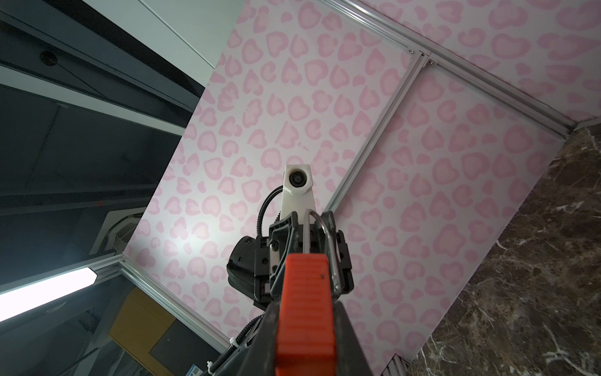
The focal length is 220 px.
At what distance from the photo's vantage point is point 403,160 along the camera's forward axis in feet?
2.10

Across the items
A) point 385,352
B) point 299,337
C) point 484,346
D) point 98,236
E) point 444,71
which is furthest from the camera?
point 98,236

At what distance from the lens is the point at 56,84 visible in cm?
129.0

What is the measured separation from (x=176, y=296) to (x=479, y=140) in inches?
41.58

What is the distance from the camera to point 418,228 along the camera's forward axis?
0.64 meters

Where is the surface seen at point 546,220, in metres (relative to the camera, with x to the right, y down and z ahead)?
(0.516, 0.063, 0.449)

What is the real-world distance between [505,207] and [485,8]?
0.46 meters

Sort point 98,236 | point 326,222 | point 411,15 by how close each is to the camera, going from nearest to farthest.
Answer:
1. point 326,222
2. point 411,15
3. point 98,236

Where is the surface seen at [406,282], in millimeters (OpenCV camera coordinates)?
(318, 264, 645)

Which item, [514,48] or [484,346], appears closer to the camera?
[484,346]

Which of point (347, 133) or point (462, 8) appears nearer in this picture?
point (462, 8)

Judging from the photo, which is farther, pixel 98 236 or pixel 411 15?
pixel 98 236

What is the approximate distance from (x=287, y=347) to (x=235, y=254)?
0.831ft

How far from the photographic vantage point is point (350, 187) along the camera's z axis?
0.67m

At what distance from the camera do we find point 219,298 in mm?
739

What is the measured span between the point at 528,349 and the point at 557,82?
20.51 inches

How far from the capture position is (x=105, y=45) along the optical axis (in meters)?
1.85

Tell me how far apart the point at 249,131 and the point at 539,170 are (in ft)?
2.71

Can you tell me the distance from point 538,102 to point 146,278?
1249mm

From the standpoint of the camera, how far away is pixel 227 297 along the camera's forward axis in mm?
735

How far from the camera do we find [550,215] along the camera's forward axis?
447 millimetres

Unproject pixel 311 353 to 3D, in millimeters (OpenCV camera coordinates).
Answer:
(3, 49, 69)

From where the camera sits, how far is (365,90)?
647 mm
